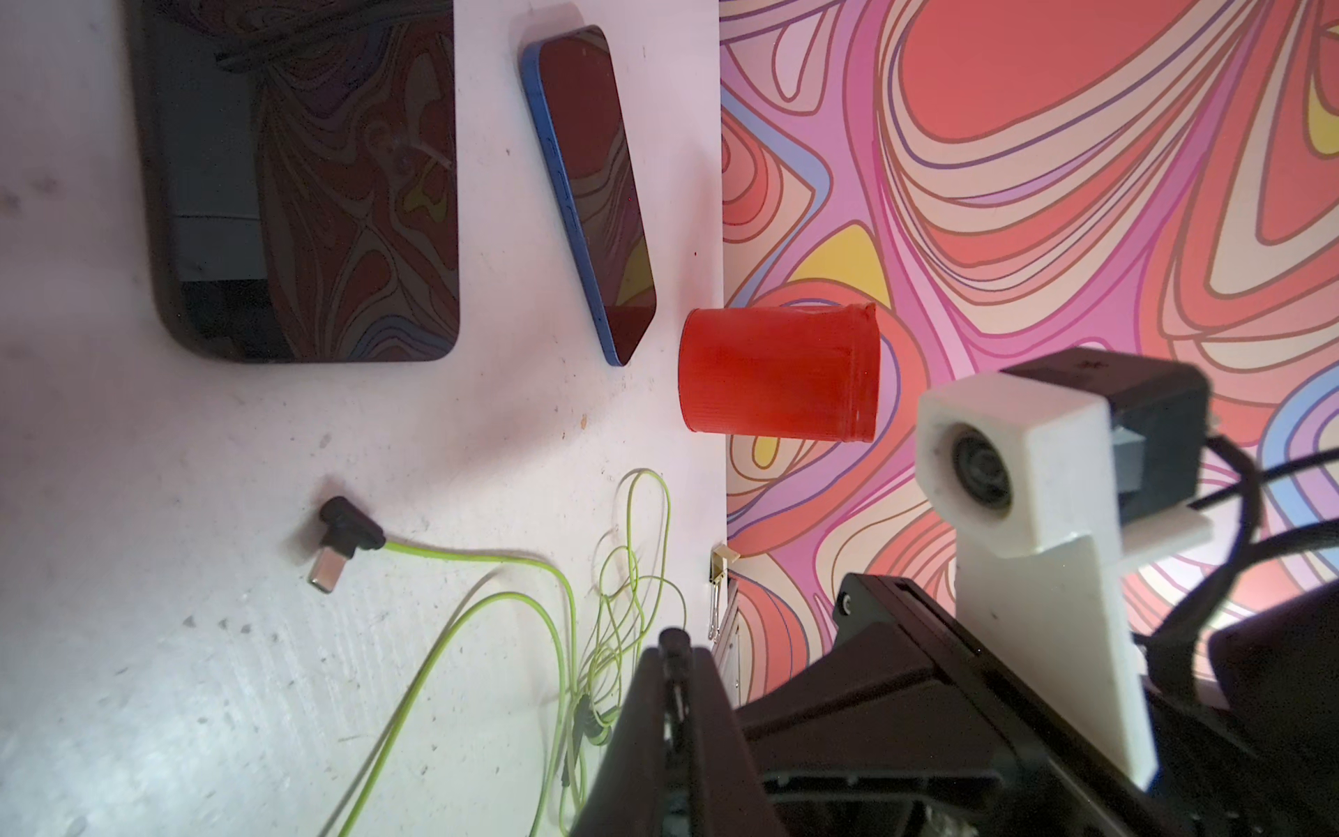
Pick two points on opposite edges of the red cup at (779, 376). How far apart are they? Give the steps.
Physical span ≈ 9.9 cm
Edges: (779, 307), (779, 436)
Apparent span = 436 - 307 = 129 px
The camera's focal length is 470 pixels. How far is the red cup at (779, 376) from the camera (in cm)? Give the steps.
Distance from the camera = focal length × physical span / apparent span = 470 × 9.9 / 129 = 36.1 cm
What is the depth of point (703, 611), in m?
0.495
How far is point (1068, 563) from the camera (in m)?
0.109
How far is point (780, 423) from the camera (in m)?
0.376
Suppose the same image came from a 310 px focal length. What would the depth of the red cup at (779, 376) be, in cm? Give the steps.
Distance from the camera = focal length × physical span / apparent span = 310 × 9.9 / 129 = 23.8 cm
